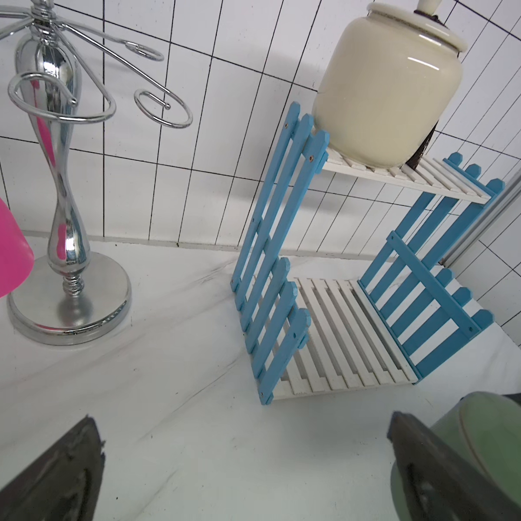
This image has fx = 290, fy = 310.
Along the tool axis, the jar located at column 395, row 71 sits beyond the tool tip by 23.2 centimetres.
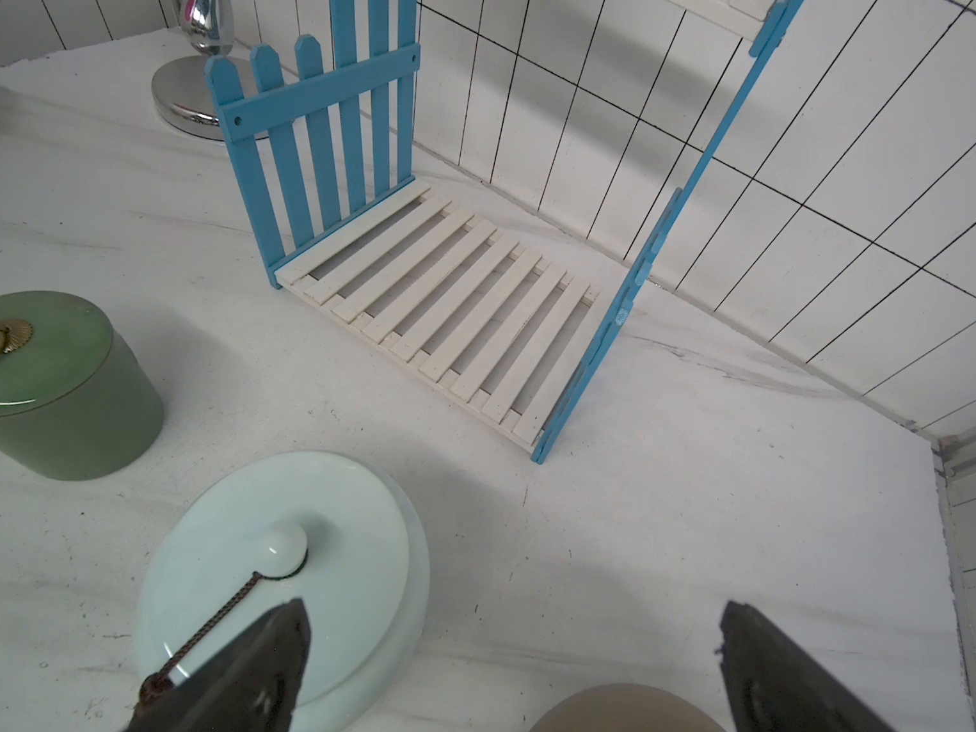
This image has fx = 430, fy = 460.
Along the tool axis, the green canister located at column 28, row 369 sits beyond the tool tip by 14.1 centimetres.
